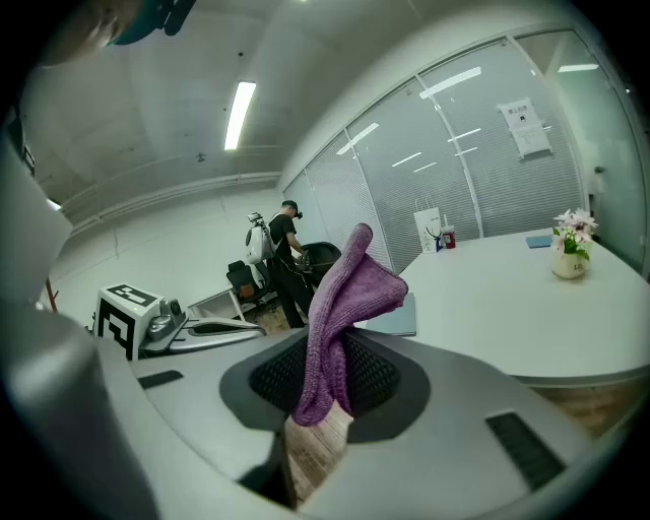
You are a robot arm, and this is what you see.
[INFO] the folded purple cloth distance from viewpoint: 9.2 cm
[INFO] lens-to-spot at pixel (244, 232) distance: 317.6 cm
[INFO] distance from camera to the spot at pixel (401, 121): 120.3 cm
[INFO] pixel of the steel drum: Can't see any steel drum
